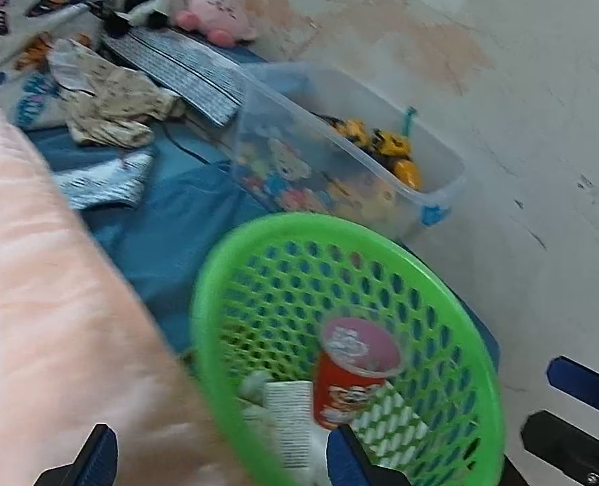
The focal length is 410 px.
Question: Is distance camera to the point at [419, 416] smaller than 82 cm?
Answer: Yes.

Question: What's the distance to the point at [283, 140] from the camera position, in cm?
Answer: Approx. 75.4 cm.

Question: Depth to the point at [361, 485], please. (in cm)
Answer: Approx. 8.5 cm.

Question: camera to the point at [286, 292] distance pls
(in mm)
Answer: Approx. 387 mm.

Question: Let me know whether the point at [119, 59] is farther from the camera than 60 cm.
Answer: Yes.

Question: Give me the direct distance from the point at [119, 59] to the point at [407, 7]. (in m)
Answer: Approx. 0.757 m.

